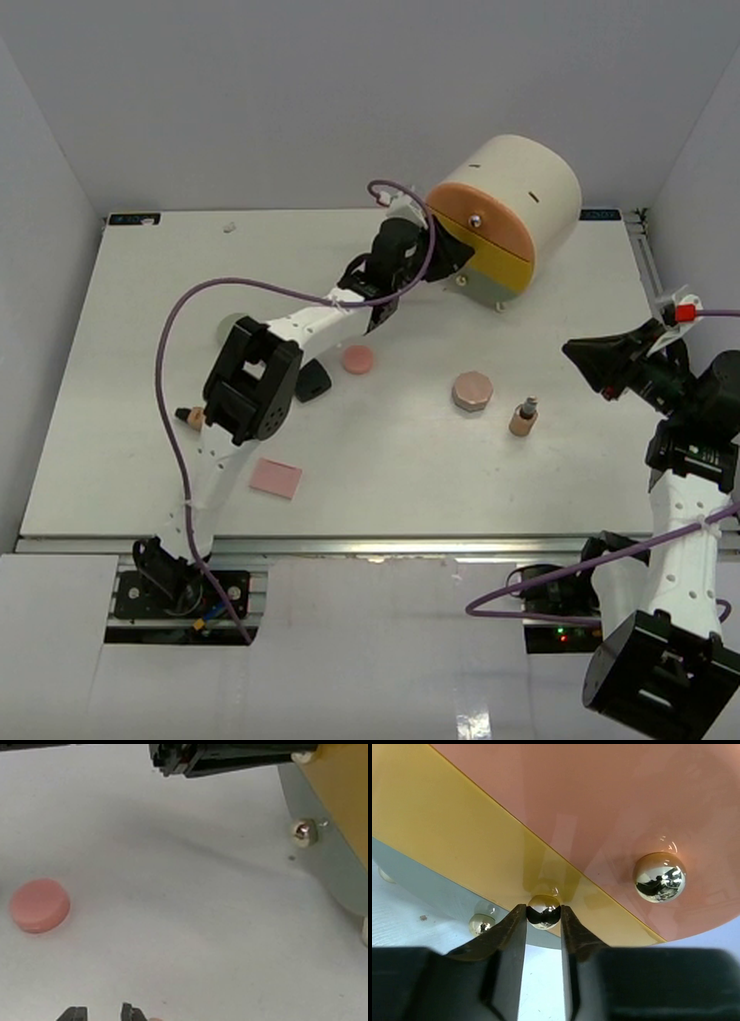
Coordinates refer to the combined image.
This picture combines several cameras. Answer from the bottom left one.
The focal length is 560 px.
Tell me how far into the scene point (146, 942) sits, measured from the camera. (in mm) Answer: 479 millimetres
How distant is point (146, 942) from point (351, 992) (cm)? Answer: 16.9 centimetres
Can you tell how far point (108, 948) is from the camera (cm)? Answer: 48.2 centimetres
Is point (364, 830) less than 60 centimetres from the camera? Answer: Yep
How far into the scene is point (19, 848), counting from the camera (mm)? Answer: 596 millimetres
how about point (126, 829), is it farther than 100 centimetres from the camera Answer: Nope
